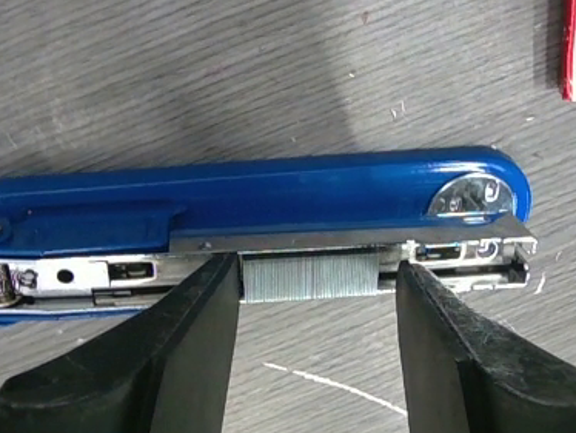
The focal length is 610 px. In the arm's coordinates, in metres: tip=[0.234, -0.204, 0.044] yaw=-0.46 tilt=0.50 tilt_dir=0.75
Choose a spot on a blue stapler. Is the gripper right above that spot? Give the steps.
Blue stapler: at (318, 227)
Going straight down, the gripper lands at: (313, 264)
Error right in the image: about 0.003 m
Error up in the image: about 0.006 m
Image right, in the arm's axes = (cos(yaw), sin(yaw)) = (cos(-0.46), sin(-0.46)) = (0.896, -0.444)
Image up, in the arm's axes = (-sin(yaw), cos(yaw)) = (0.444, 0.896)
Move = error right * image right + error up * image up = 0.003 * (0.896, -0.444) + 0.006 * (0.444, 0.896) = (0.005, 0.004) m
New position = tip + move = (0.234, -0.204) + (0.005, 0.004) = (0.239, -0.200) m
Length of the move = sqrt(0.005^2 + 0.004^2) = 0.006 m
Lined up (within 0.02 m)? 0.006 < 0.02, so yes
